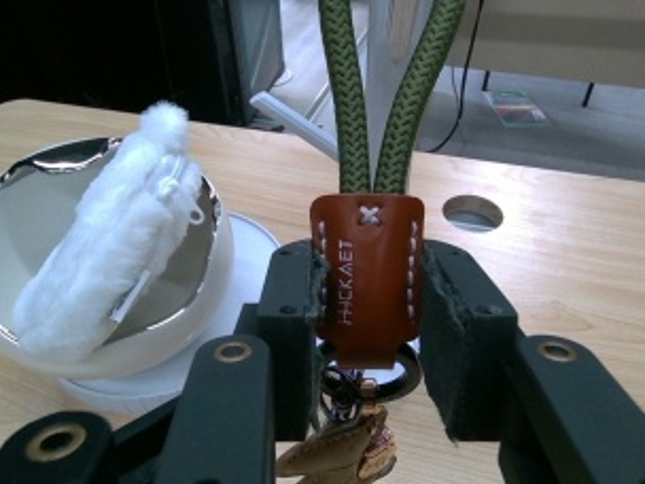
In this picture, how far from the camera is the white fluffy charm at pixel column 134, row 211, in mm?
189 mm.

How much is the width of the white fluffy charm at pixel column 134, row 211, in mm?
42 mm.

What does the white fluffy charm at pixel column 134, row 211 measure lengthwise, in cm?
11.0 cm.

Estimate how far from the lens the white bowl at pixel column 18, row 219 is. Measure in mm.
263 mm.

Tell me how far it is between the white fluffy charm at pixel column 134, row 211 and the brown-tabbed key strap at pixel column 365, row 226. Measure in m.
0.133 m.

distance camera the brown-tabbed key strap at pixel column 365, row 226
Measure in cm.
8.9 cm.

